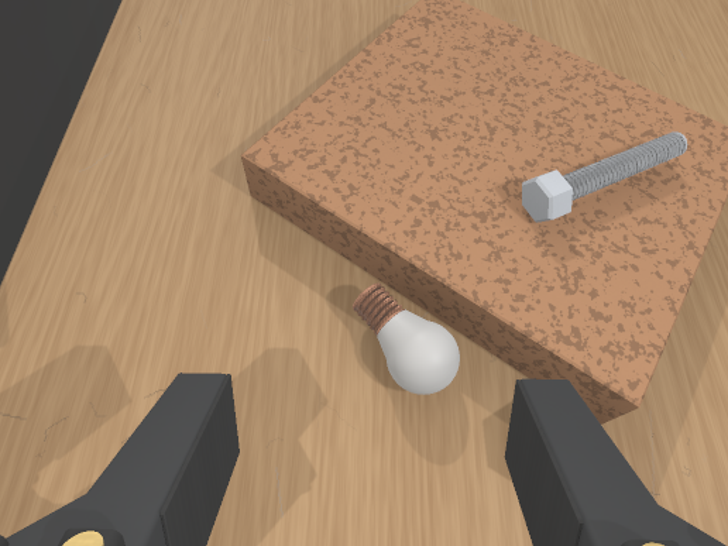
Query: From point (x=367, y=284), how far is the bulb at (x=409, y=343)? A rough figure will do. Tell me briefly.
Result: My estimate is 4 centimeters.
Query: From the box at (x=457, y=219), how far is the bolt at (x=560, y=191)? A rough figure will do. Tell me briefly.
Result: My estimate is 4 centimeters.
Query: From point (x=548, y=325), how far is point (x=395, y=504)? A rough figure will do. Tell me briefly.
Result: My estimate is 8 centimeters.
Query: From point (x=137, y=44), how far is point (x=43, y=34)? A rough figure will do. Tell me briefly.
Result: My estimate is 61 centimeters.
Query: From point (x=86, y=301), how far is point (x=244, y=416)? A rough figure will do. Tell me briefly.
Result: My estimate is 7 centimeters.
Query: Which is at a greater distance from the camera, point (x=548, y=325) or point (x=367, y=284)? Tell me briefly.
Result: I think point (x=367, y=284).
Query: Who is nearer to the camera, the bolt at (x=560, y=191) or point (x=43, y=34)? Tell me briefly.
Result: the bolt at (x=560, y=191)
